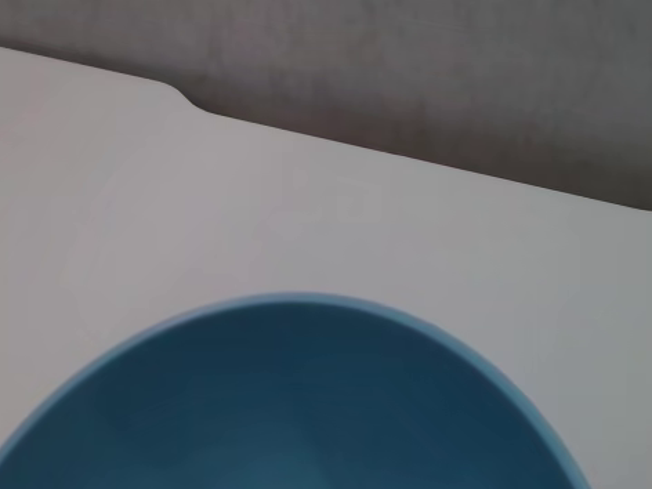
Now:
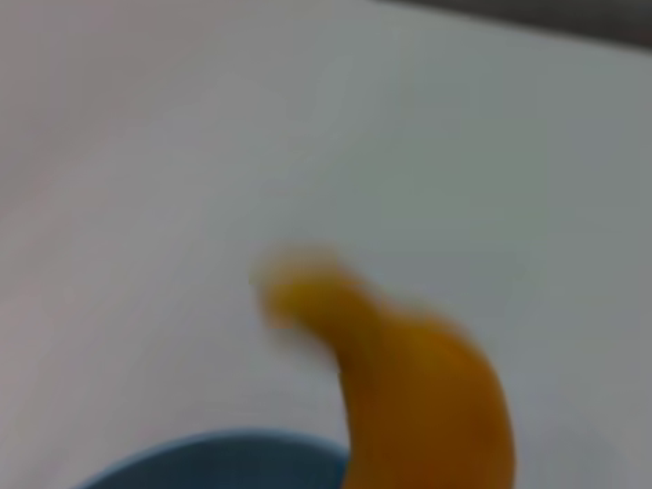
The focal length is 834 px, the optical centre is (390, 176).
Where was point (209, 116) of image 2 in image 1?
[33, 226]
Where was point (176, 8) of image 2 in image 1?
[2, 110]
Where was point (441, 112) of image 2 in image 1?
[276, 220]
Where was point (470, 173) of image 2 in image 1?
[303, 282]
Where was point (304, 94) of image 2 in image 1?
[137, 202]
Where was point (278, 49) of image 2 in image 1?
[111, 154]
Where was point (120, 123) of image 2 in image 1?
out of view
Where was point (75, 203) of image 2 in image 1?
out of view
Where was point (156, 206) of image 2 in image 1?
out of view
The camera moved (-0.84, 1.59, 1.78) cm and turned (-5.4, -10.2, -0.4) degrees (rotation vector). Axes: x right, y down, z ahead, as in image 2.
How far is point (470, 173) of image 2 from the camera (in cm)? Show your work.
Match in image 1: (303, 282)
Lens distortion: small
Corrected for the turn = (303, 282) rotated by (5.4, 10.2, 0.4) degrees = (452, 202)
Shift in y = 202 − 173 = 29 px
Pixels from centre = 202 − 176 = 26 px
Depth = (focal length × move down − pixels from centre × move ahead) / shift = (834 × 1.59 − 26 × 1.78) / 29 = (1326.06 − 46.28) / 29 = 1279.78 / 29 = 44.1 cm
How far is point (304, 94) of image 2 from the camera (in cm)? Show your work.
Match in image 1: (137, 202)
Lens distortion: small
Corrected for the turn = (137, 202) rotated by (5.4, 10.2, 0.4) degrees = (292, 122)
Shift in y = 122 − 94 = 28 px
Pixels from centre = 122 − 176 = -54 px
Depth = (focal length × move down − pixels from centre × move ahead) / shift = (834 × 1.59 − (-54) × 1.78) / 28 = (1326.06 − (-96.12)) / 28 = 1422.18 / 28 = 50.8 cm
